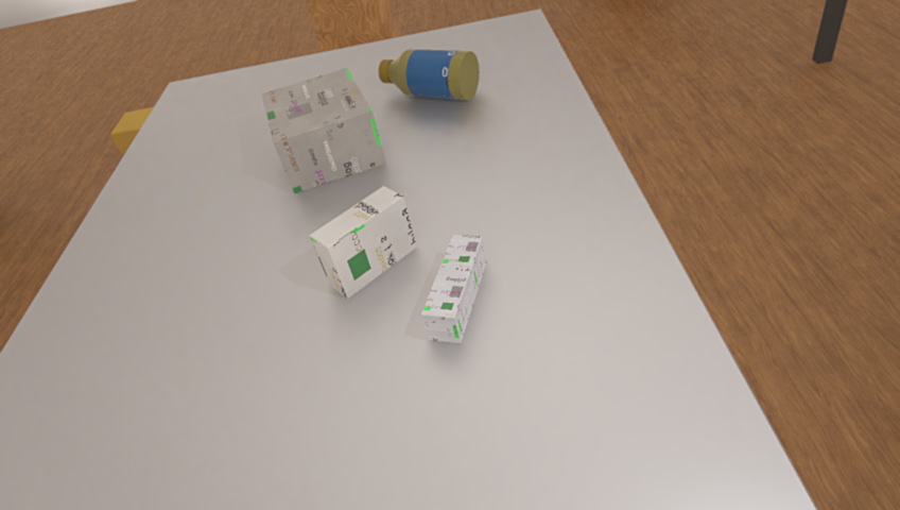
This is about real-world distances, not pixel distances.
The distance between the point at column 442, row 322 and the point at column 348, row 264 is 4.1 inches.
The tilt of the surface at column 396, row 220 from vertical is 0°.
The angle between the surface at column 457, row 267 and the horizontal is 0°.
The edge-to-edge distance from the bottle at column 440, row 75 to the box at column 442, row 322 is 10.9 inches.
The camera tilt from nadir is 49°.
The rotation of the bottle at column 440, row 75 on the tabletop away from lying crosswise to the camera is 26°.
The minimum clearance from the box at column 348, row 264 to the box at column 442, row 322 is 1.8 inches.
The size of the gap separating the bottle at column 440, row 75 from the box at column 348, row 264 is 9.5 inches.
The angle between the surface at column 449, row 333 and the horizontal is 90°.
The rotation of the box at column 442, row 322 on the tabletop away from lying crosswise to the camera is 75°.
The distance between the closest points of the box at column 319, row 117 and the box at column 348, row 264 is 5.2 inches.
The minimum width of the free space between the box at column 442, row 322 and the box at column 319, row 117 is 7.6 inches.
